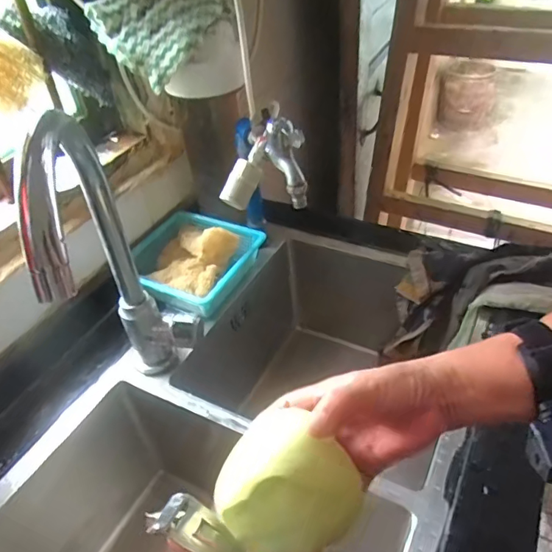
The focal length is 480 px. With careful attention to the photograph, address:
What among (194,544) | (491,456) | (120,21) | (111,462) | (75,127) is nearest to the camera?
(194,544)

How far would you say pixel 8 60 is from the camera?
20.07 inches

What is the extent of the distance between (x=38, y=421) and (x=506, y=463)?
49.5 cm

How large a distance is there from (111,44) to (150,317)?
32.7 cm

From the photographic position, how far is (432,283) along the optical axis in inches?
25.42

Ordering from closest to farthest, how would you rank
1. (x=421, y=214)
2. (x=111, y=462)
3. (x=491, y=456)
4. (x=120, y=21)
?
(x=491, y=456)
(x=120, y=21)
(x=111, y=462)
(x=421, y=214)

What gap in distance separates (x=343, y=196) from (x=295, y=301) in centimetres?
35.6

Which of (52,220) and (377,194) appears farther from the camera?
(377,194)

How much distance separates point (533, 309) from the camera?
57.9 centimetres

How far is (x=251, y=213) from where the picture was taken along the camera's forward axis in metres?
0.71

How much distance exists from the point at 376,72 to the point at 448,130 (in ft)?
5.16

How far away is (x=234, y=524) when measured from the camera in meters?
0.30

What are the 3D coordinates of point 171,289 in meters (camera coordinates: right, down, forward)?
(-0.132, 0.017, 0.603)

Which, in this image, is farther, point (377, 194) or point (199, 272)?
point (377, 194)

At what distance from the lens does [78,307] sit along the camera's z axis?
0.59m

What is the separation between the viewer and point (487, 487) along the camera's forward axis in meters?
0.44

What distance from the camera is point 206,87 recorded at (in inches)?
23.49

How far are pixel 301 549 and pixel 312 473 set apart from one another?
0.05 metres

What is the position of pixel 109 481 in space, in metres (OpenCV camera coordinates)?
(-0.223, 0.276, 0.643)

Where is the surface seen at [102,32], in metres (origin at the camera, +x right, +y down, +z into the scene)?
(-0.205, -0.287, 0.564)

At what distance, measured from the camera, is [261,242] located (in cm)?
67.2

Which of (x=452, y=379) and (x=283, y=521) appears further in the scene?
(x=452, y=379)

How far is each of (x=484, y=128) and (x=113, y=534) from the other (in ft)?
8.10
